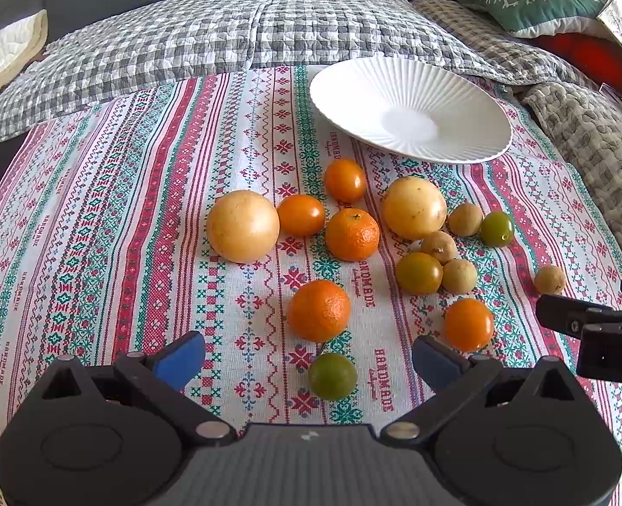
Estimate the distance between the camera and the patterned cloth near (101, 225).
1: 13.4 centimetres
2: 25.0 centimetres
2
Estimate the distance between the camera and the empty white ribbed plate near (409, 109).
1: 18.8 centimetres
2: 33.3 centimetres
2
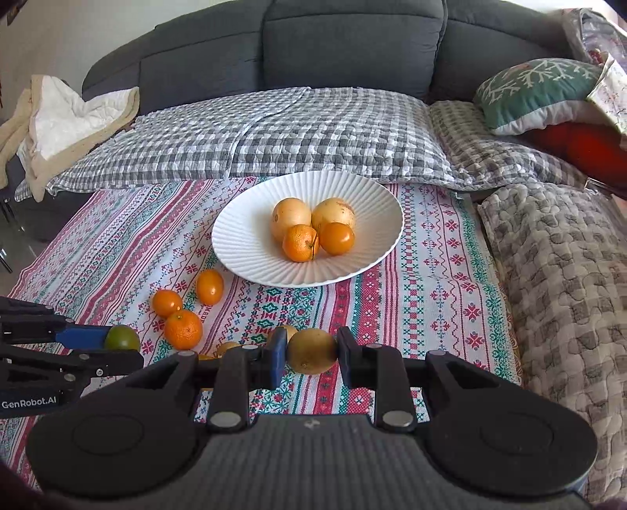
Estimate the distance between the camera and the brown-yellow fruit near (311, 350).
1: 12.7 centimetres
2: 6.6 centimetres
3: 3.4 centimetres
1
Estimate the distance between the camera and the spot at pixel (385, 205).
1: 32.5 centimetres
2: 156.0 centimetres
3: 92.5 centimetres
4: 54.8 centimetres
1
